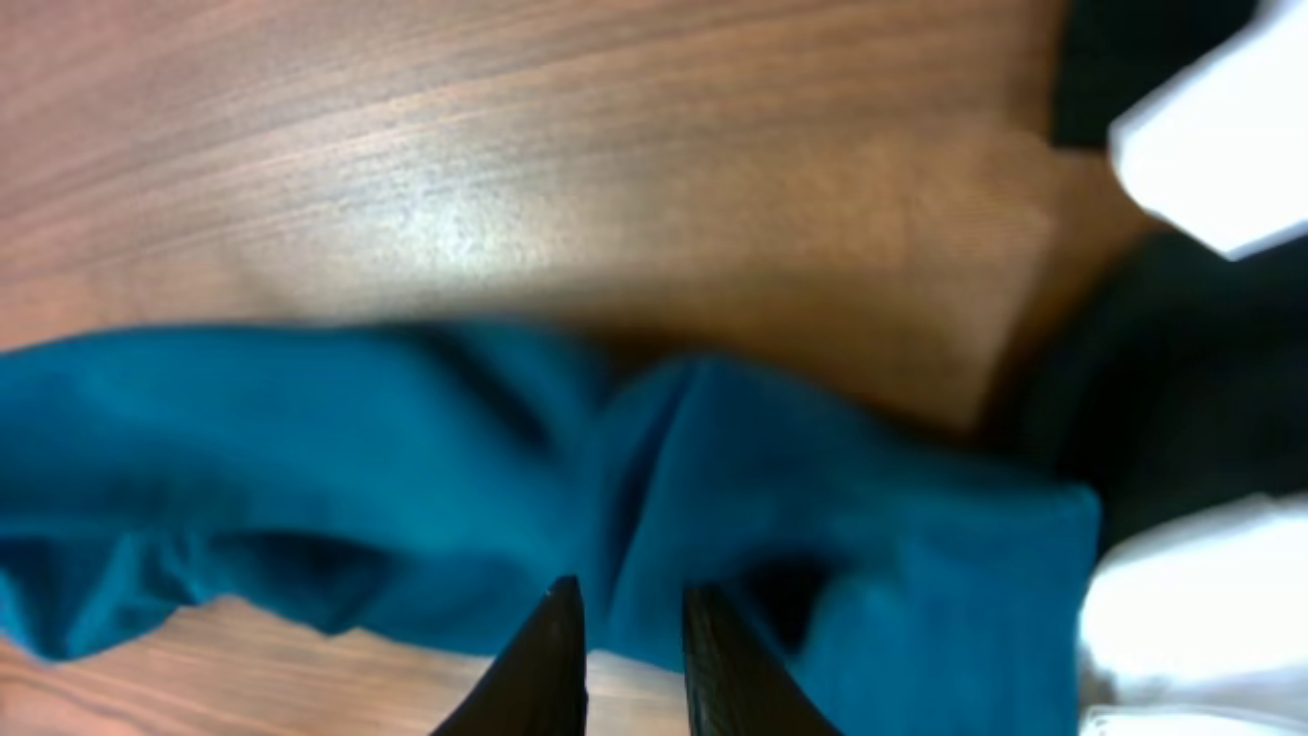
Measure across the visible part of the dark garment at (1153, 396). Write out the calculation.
True span ≈ 8.8 cm
Edge pixels: (1153, 238), (1153, 524)
Apparent span = 524 − 238 = 286 px
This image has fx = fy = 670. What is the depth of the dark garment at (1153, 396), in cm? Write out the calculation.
Distance from the camera = focal length × true span / apparent span = 670 × 8.8 / 286 = 20.6 cm
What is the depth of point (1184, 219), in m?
0.184
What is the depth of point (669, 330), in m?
0.288
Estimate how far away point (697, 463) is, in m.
0.267
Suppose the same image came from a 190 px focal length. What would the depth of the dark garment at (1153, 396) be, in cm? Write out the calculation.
Distance from the camera = focal length × true span / apparent span = 190 × 8.8 / 286 = 5.8 cm
